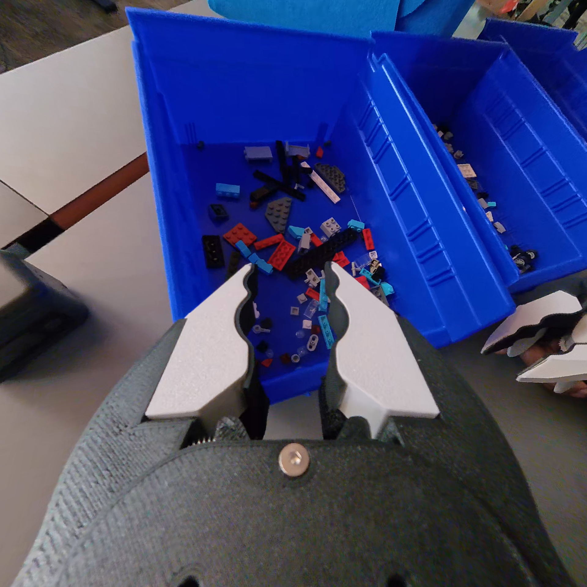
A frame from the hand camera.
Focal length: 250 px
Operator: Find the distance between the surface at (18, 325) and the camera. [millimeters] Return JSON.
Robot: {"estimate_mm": 147}
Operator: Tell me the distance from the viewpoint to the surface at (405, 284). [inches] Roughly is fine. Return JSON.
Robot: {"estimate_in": 10}
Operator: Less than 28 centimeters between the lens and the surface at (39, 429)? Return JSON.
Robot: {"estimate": true}
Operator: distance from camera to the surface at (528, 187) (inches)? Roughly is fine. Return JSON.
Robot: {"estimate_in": 12}
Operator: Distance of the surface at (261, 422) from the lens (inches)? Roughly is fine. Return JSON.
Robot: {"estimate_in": 8}
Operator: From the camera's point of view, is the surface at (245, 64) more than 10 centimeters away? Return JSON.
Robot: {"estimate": true}
